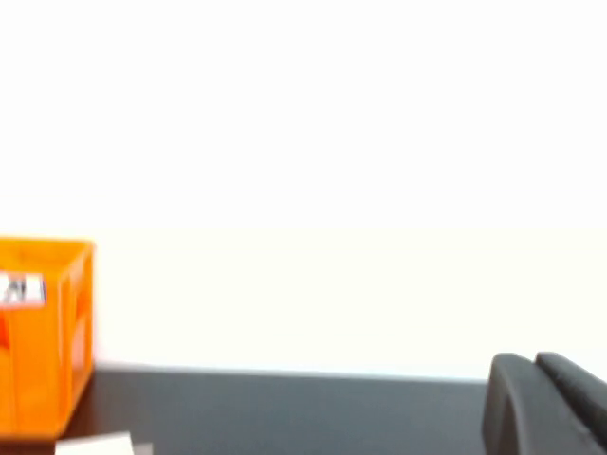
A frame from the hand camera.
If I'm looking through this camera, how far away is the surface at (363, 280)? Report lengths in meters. 0.563 m.
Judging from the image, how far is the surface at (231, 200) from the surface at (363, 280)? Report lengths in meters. 0.150 m.
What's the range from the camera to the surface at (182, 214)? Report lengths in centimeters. 54.2 cm.
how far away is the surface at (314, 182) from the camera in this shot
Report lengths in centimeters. 53.8 cm.
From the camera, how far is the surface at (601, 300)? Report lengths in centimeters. 58.3 cm.
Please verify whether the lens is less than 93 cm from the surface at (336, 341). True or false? True.
